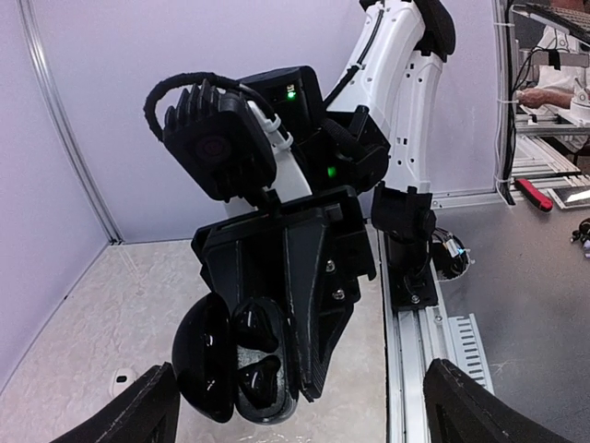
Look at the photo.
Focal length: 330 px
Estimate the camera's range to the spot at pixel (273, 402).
9.7 centimetres
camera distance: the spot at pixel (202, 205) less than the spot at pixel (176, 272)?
no
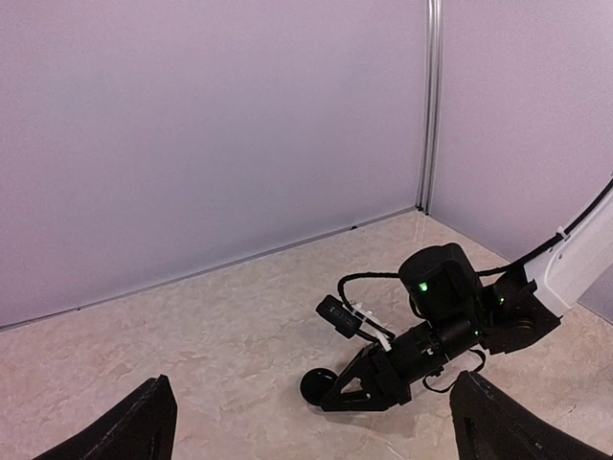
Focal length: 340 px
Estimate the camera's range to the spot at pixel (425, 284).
32.5 centimetres
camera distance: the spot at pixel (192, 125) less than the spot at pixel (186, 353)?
no
